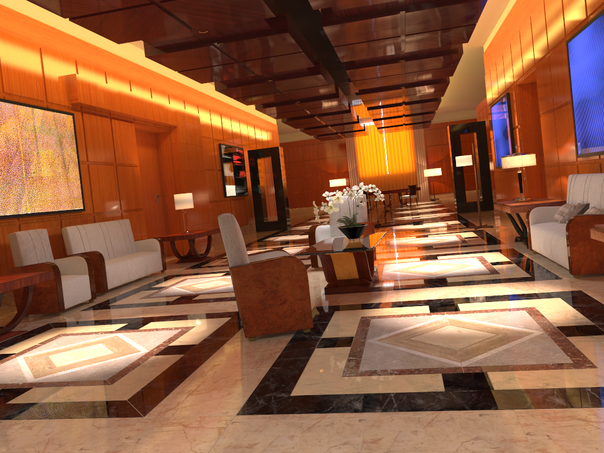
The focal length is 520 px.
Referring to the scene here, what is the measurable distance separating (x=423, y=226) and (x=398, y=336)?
858cm

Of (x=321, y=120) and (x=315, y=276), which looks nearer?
(x=315, y=276)

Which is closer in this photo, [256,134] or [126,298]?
[126,298]

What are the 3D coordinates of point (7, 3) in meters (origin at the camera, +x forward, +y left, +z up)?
(6.74, 3.80, 2.61)

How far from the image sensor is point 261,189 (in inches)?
627

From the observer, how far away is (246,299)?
3856 millimetres

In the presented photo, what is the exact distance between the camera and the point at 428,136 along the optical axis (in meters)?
26.0

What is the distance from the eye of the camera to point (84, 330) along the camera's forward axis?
4904 mm

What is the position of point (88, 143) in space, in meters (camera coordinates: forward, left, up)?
(8.11, 3.31, 0.96)

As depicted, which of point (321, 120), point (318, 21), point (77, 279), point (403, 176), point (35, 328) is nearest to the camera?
point (35, 328)

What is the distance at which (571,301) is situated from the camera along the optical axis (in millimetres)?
4091

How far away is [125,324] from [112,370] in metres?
1.45

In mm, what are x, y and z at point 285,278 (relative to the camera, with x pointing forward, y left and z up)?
(3905, 121, -546)

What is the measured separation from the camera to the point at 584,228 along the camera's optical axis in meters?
4.80

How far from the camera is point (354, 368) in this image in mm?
3090

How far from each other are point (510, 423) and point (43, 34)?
7615 mm

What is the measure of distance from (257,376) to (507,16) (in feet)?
30.1

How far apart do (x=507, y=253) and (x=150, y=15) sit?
17.3ft

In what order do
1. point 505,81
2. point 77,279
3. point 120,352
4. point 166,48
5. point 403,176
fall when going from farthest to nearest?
point 403,176, point 505,81, point 166,48, point 77,279, point 120,352

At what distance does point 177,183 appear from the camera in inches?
438

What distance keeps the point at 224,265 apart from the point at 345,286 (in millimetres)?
3773

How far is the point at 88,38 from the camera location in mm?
8484
